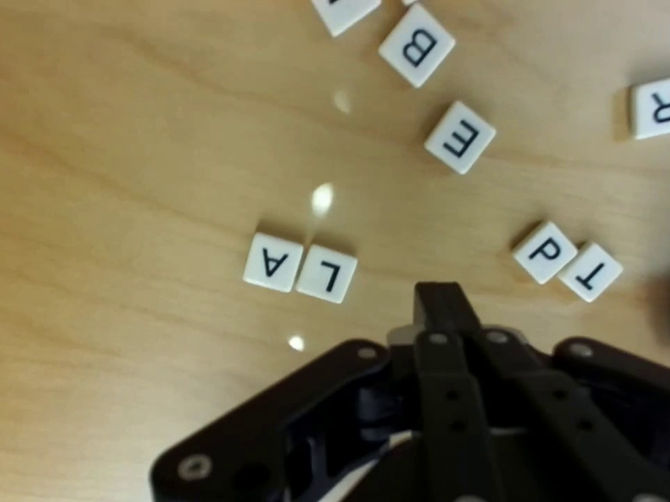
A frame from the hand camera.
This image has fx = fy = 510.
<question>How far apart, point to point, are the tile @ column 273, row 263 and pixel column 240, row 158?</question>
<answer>1.6 inches or so.</answer>
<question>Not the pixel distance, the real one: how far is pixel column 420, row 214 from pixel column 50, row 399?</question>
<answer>Approximately 6.5 inches.</answer>
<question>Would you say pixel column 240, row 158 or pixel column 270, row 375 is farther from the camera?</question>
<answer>Pixel column 270, row 375.</answer>
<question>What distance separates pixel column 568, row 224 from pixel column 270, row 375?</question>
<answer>approx 5.2 inches</answer>
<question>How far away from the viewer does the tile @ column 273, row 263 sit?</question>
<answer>Roughly 7.5 inches.</answer>
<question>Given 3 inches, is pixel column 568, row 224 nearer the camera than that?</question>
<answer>nope</answer>
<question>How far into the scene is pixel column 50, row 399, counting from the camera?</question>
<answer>I'd say 8.2 inches.</answer>
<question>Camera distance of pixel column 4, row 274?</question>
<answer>I'd estimate 7.5 inches.</answer>
